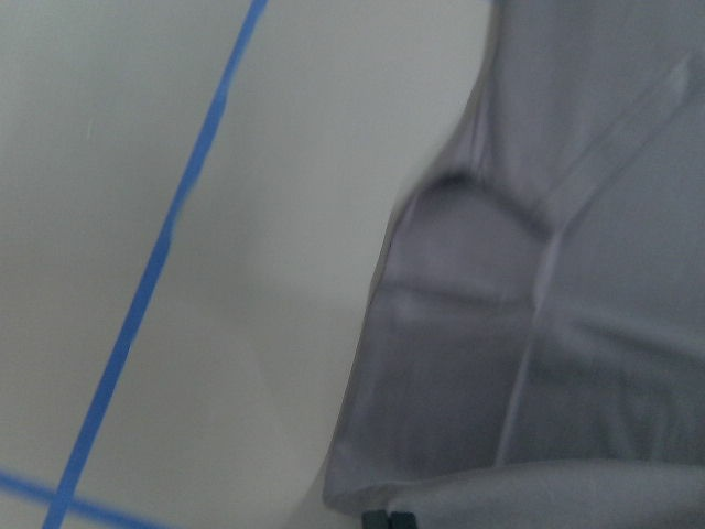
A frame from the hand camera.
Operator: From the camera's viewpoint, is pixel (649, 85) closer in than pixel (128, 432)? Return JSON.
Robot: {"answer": false}
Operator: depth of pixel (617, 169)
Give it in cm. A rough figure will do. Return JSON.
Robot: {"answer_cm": 36}
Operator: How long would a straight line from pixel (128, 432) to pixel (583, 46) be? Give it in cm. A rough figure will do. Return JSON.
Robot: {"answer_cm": 40}
